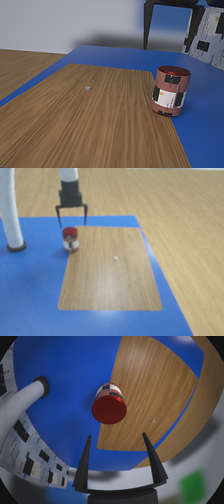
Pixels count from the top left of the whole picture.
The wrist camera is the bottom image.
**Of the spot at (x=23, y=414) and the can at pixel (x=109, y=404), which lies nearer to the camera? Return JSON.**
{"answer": "can at pixel (x=109, y=404)"}

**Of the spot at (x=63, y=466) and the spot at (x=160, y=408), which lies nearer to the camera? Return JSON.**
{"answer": "spot at (x=160, y=408)"}

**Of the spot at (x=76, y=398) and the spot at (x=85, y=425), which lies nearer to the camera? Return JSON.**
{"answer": "spot at (x=76, y=398)"}

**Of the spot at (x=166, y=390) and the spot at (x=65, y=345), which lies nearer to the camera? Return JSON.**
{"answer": "spot at (x=65, y=345)"}

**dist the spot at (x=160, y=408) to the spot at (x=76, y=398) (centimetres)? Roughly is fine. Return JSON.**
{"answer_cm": 33}

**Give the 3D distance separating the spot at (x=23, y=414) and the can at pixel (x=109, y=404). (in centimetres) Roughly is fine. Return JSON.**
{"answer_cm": 51}

